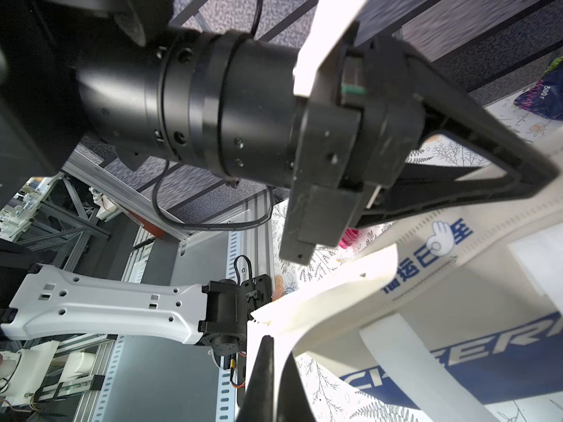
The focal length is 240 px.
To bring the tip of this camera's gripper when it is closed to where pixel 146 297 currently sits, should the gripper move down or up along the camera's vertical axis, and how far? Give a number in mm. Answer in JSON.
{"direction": "down", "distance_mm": 50}

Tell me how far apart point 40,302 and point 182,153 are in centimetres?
26.4

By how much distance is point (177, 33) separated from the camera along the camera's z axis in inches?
3.66

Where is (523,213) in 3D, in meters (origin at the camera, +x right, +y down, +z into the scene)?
(0.112, 0.001, 0.116)

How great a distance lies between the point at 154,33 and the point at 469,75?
1.767 feet

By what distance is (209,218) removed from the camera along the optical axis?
67.2 centimetres

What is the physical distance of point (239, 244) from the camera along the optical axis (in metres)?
0.57

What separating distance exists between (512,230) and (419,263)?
0.04 metres

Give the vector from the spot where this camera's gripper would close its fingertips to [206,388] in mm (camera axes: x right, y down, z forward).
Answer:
(-135, 254, 331)

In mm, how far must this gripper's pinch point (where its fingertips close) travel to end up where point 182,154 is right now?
84

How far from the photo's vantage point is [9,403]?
2.012 ft

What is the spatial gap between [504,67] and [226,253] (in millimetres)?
640

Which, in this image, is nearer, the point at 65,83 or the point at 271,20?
the point at 65,83

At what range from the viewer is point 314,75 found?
2.87 inches

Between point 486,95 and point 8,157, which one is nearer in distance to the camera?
point 8,157

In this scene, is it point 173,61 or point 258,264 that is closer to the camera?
point 173,61

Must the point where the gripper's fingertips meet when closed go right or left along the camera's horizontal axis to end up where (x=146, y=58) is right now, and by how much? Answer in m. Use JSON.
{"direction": "left", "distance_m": 0.049}

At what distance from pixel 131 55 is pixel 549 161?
0.560ft

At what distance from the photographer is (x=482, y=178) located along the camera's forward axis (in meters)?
0.11

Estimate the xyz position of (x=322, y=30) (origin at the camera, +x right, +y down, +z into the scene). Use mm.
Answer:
(11, -47, 67)

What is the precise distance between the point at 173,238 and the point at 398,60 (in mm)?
763

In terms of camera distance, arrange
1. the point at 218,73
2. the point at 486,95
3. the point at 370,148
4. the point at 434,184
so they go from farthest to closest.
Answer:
1. the point at 486,95
2. the point at 434,184
3. the point at 218,73
4. the point at 370,148

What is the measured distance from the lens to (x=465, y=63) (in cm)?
42.0

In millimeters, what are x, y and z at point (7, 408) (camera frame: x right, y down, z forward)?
(-770, 515, 619)

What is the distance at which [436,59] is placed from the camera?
1.347ft

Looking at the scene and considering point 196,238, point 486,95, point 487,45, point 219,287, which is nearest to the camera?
point 219,287

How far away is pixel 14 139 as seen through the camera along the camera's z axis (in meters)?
0.08
